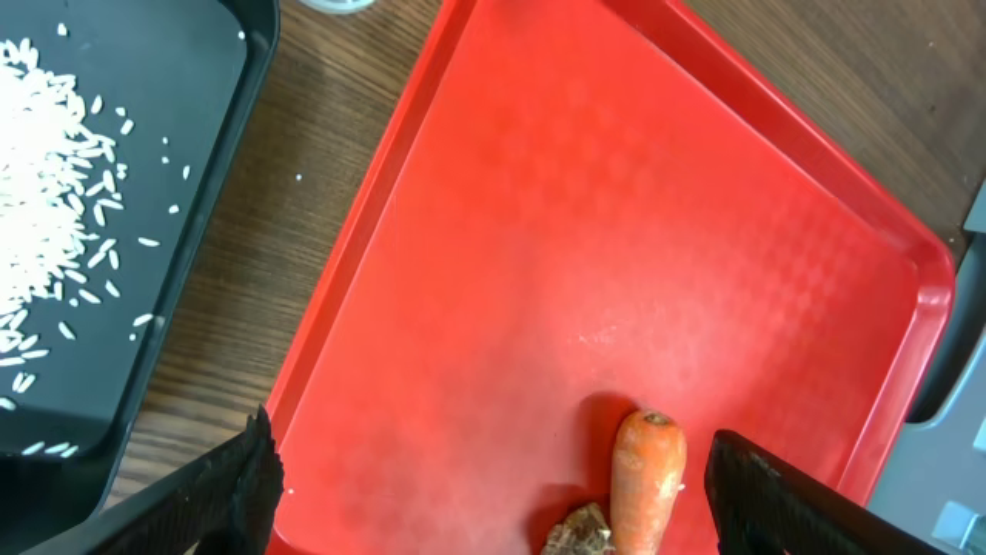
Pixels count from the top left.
From the camera's view, which way should the gripper move to get away from the carrot: right or left? -> Left
If I push the carrot from its left side, will it move toward the centre or away from the centre of the photo? -> Away from the centre
